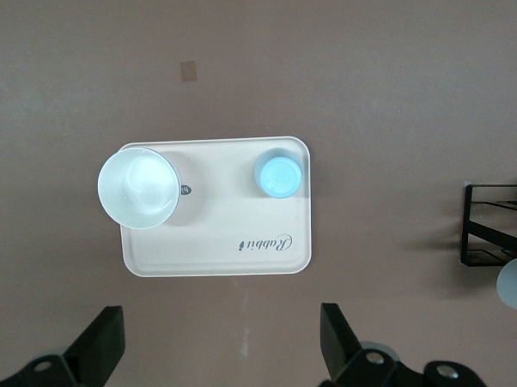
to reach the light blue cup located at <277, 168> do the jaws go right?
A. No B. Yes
B
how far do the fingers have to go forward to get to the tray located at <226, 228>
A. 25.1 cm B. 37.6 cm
B
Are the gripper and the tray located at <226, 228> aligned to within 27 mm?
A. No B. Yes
A
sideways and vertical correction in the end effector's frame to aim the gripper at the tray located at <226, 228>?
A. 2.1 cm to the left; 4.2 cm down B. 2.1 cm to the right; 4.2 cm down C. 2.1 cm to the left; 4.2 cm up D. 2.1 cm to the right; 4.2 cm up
A
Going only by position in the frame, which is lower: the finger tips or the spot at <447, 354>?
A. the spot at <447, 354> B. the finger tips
A
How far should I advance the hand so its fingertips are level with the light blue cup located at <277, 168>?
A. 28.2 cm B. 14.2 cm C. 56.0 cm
A
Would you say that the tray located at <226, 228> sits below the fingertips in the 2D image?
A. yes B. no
B
